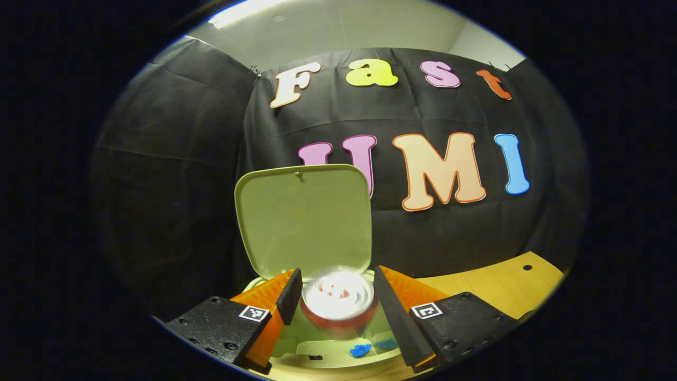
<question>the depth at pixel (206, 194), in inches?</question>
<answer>Close to 20.1 inches.</answer>
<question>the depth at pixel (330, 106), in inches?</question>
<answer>Close to 24.4 inches.</answer>
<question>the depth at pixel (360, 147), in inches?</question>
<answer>Close to 22.8 inches.</answer>
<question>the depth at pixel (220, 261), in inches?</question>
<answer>Close to 21.1 inches.</answer>
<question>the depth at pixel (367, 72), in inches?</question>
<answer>Close to 23.5 inches.</answer>
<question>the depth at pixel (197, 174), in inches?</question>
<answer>Close to 18.4 inches.</answer>
